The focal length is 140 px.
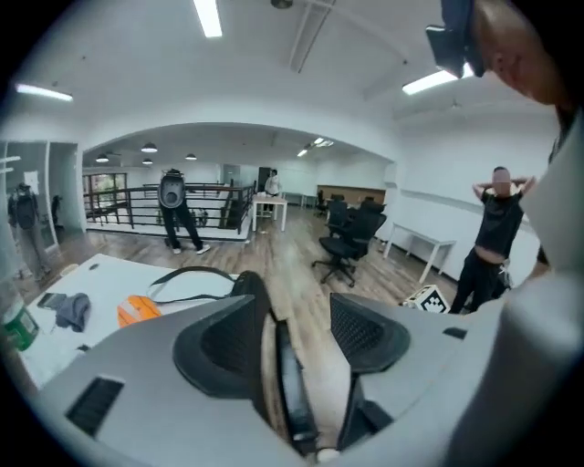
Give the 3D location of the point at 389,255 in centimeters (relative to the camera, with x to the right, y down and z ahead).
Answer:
(212.8, 57.4, 260.6)

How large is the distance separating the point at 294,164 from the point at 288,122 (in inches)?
164.90

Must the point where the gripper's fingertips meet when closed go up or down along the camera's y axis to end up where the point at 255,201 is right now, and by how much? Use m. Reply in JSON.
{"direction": "up", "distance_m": 0.695}

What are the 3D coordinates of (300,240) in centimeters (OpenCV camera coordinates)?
(19.8, 23.4, 297.9)

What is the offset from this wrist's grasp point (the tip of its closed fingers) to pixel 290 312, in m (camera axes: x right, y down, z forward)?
(-0.017, 0.738, 1.084)

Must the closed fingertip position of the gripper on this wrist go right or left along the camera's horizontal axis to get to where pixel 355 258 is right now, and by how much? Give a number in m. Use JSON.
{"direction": "right", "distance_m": 0.758}

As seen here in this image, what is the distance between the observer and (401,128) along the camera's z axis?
244.7cm

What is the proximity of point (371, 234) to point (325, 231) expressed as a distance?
7.301 ft

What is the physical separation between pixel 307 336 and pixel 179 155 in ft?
24.776

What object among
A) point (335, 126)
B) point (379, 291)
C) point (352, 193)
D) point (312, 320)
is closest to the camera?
point (312, 320)

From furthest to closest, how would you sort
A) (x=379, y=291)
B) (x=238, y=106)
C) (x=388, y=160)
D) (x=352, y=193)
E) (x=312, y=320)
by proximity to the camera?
(x=352, y=193), (x=388, y=160), (x=238, y=106), (x=379, y=291), (x=312, y=320)

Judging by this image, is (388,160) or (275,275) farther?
(388,160)

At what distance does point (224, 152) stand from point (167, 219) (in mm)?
5043

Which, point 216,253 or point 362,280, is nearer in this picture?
point 362,280

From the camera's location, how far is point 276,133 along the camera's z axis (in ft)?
15.569

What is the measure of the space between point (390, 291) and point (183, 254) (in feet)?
10.082

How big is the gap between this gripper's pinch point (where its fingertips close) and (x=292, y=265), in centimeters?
193.7

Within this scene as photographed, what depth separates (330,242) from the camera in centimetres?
176.7

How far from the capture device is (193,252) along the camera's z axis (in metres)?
1.950

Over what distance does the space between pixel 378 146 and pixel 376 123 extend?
542mm

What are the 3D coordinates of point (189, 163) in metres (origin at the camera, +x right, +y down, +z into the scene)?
(-5.096, -3.295, 5.537)

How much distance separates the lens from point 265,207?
5.574 metres

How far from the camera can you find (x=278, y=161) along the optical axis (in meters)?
5.970

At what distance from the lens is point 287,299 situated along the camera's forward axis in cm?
134.8

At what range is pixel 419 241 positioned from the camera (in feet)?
8.052

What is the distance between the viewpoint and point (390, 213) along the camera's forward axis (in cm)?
318.2

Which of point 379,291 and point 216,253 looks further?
point 216,253
